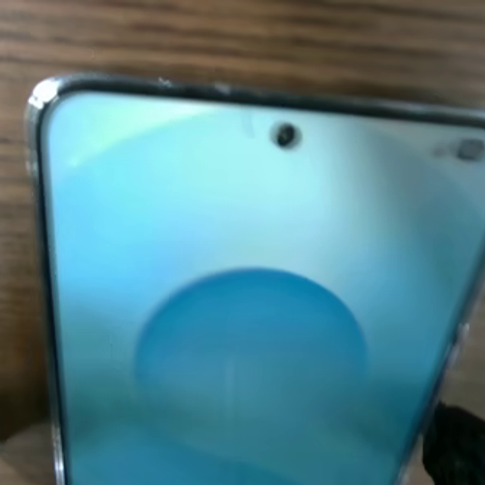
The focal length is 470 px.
1. wrist view, how much up or down to line the jaws with the phone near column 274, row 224?
[a] 1.8 inches down
[b] 1.8 inches up
b
2. What is the lateral distance, with direction, from the gripper tips to the phone?
0.4 inches right
